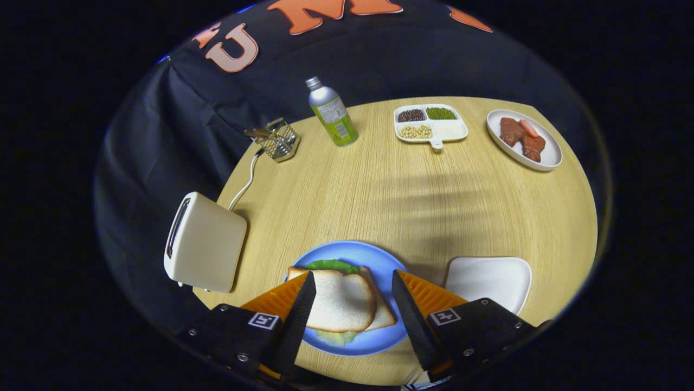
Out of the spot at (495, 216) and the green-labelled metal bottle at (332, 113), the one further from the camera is the green-labelled metal bottle at (332, 113).
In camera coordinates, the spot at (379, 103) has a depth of 47 centimeters.
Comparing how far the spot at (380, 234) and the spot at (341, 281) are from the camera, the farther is the spot at (380, 234).
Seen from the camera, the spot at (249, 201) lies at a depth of 44 centimeters.
